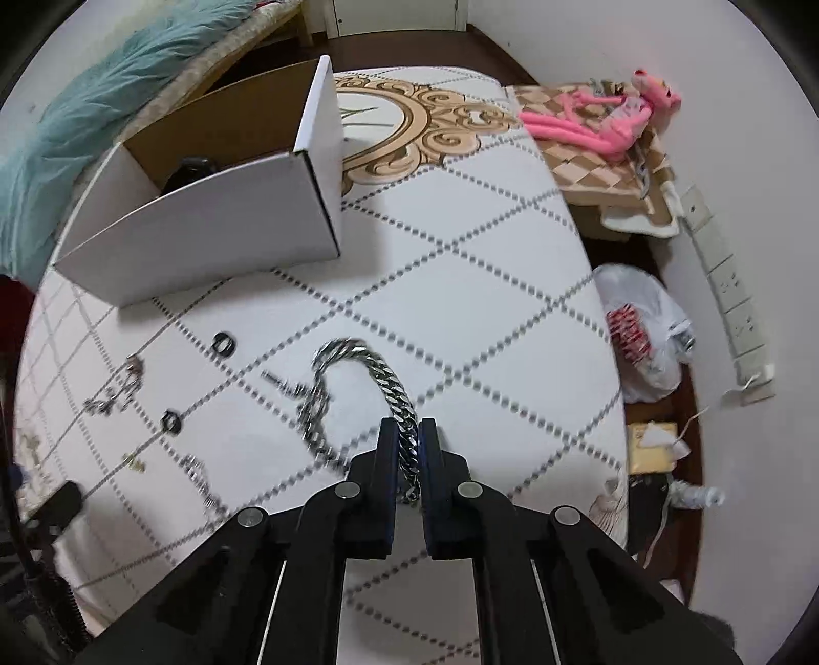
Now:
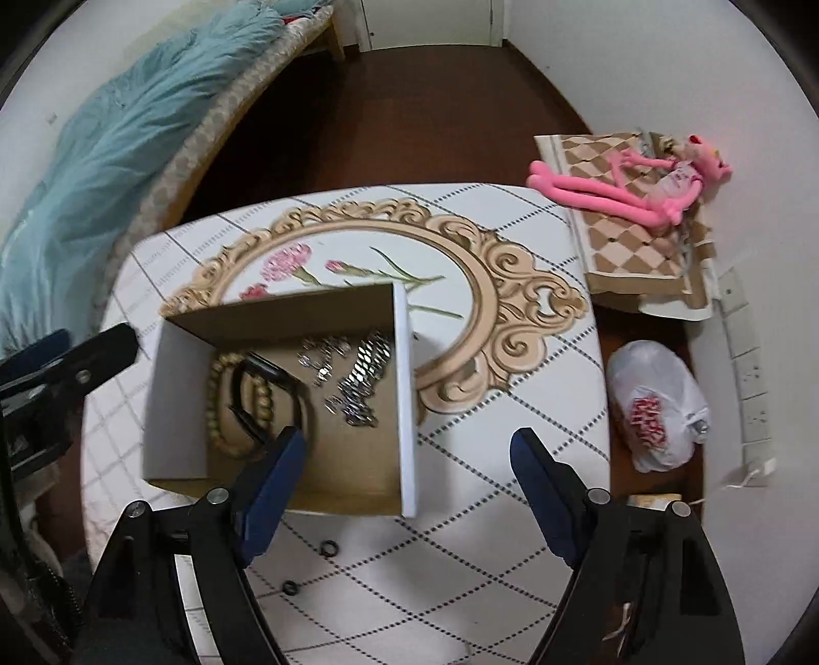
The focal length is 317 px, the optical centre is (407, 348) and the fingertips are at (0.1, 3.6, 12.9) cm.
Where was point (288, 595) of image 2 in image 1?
[169, 437]
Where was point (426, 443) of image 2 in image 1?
[350, 208]
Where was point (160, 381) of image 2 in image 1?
[101, 184]
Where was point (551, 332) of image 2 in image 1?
[484, 133]
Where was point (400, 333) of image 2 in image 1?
[314, 89]
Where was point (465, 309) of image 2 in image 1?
[396, 121]
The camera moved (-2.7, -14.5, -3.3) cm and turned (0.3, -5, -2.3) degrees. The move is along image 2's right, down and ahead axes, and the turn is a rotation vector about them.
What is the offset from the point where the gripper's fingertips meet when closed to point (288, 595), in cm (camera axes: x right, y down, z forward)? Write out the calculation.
Same point in image 1: (169, 437)
Lens distortion: too large to triangulate
Estimated depth ≈ 17.2 cm
Right of the camera ≈ -9.1 cm
Down from the camera ≈ 18.8 cm
Offset = (right, down, depth) - fingertips = (-9.1, 18.8, 17.2) - (0.1, 3.6, 12.9) = (-9.2, 15.2, 4.3) cm
Between the fingers? no
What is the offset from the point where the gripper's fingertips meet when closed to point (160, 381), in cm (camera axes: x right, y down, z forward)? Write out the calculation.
Same point in image 1: (101, 184)
Lens distortion: too large to triangulate
Estimated depth ≈ 17.0 cm
Right of the camera ≈ -17.2 cm
Down from the camera ≈ 2.3 cm
Offset = (right, down, depth) - fingertips = (-17.2, 2.3, 17.0) - (0.1, 3.6, 12.9) = (-17.3, -1.3, 4.1) cm
Between the fingers? no
